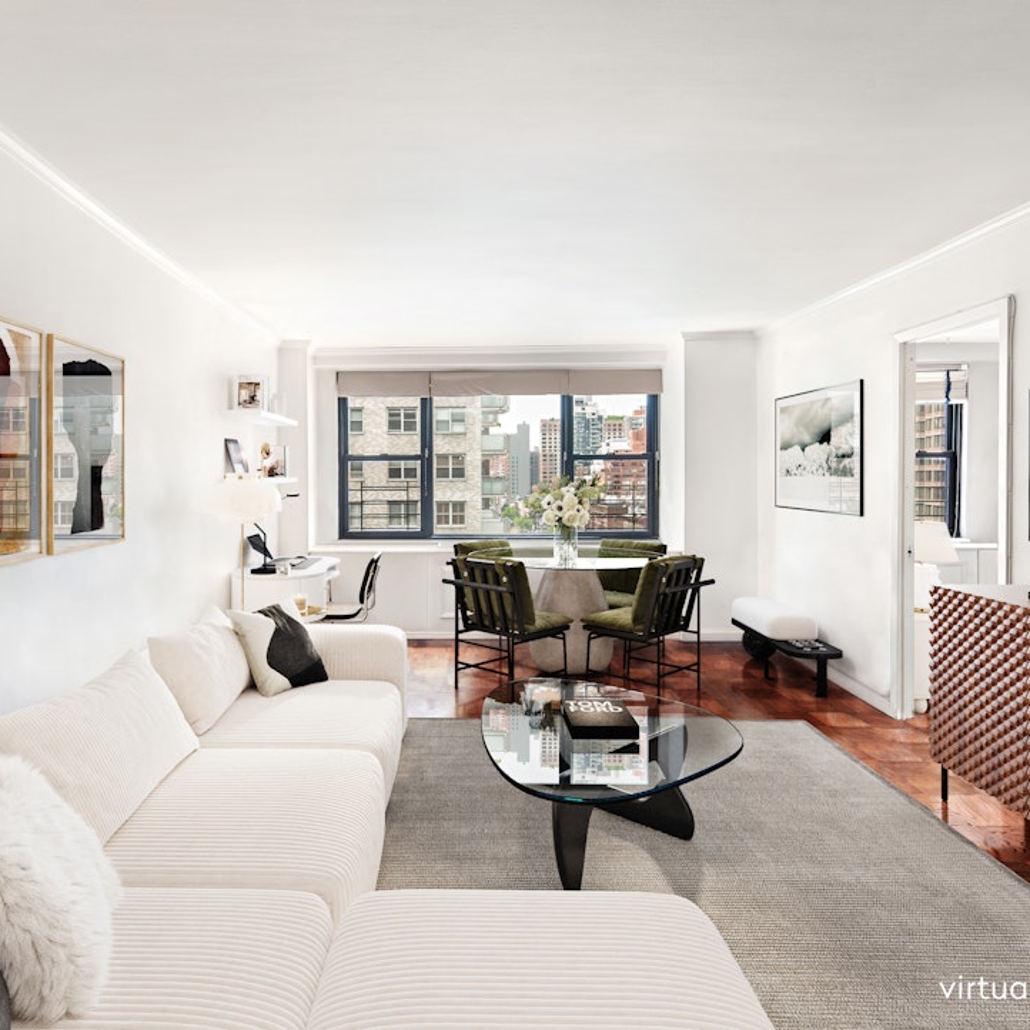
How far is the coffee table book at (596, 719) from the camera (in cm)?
324.8
